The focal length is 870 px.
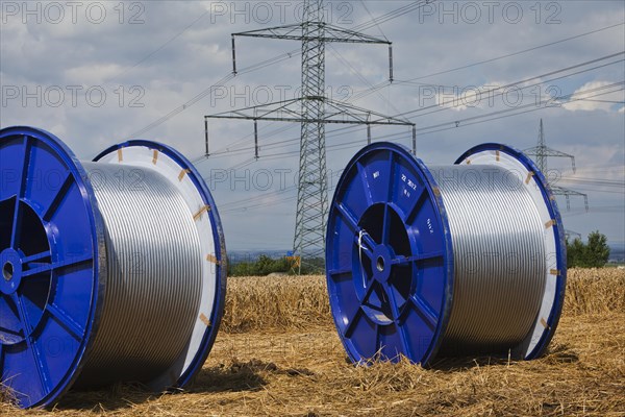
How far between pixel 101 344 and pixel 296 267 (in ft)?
103

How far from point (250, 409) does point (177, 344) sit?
1419 millimetres

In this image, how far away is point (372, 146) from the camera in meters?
11.8

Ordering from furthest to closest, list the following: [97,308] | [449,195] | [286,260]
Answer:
[286,260], [449,195], [97,308]

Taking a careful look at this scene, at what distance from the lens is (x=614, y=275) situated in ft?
79.2

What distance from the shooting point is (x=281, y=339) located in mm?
15992

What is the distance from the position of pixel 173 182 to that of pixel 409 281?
3.50 m

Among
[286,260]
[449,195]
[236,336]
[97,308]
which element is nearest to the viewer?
[97,308]

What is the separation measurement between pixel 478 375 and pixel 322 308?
966 centimetres

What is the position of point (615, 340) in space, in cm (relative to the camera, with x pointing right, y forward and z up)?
(472, 1355, -206)

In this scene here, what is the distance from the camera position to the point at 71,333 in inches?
338

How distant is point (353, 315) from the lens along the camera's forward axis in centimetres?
1227

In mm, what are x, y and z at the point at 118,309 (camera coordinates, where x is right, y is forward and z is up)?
(-1943, 8680, -1005)

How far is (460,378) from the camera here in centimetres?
967

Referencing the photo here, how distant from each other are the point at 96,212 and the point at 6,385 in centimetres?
231

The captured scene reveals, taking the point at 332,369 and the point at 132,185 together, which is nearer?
the point at 132,185

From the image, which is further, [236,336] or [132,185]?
[236,336]

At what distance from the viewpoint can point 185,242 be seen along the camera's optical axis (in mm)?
9383

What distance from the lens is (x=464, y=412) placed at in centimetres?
783

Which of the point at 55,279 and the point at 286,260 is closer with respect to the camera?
the point at 55,279

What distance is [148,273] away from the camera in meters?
8.91

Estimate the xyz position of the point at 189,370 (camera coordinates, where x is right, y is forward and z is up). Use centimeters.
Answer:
(-135, 948, -177)

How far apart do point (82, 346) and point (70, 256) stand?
912 mm
